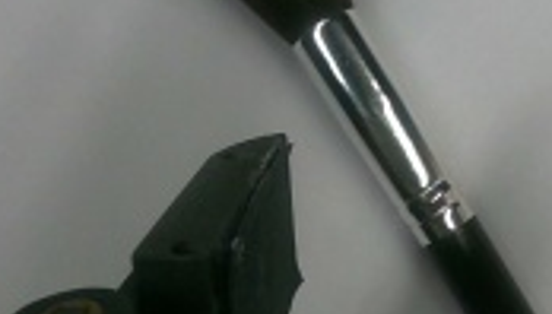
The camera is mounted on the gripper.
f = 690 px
- The silver metal ferrule at (429, 185) is less than 6.2 cm from camera, true?
1) No
2) Yes
- 1)
- What's the range from the camera to the spot at pixel (306, 214)?
1) 7.4 cm
2) 26.4 cm
3) 49.8 cm
4) 14.0 cm
- 4)
- More than 6 cm between the camera and the spot at pixel (325, 296)?
1) Yes
2) No
- 1)
- What distance is the spot at pixel (179, 7) from the camera at?
1) 14.3 cm
2) 7.9 cm
- 1)
- Depth to the spot at pixel (176, 160), please.
1) 8.1 cm
2) 14.3 cm
- 2)
- Report the depth value at the spot at pixel (375, 122).
1) 2.8 cm
2) 27.5 cm
3) 12.9 cm
4) 6.0 cm
- 3)
- How far is the spot at pixel (52, 42) from where the picture was taken?
1) 4.8 cm
2) 25.6 cm
3) 14.6 cm
4) 8.3 cm
- 3)
- Based on this photo, what's the distance between the spot at pixel (176, 160) and the silver metal ferrule at (429, 185)?
1) 2.3 cm
2) 5.0 cm
3) 10.8 cm
- 2)
